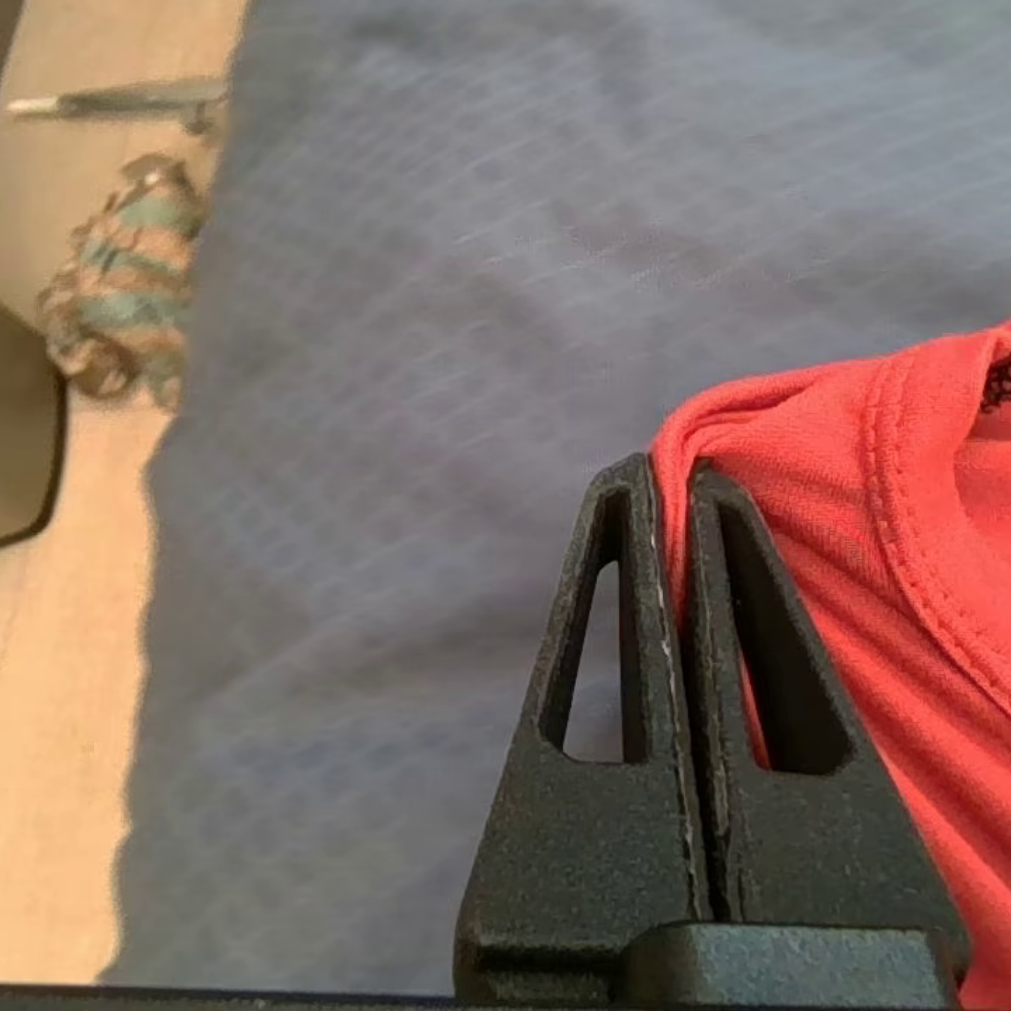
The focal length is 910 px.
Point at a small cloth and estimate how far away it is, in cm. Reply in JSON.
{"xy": [117, 292], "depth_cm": 85.4}
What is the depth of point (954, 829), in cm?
11.7
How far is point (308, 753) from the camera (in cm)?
15.3
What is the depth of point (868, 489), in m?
0.121
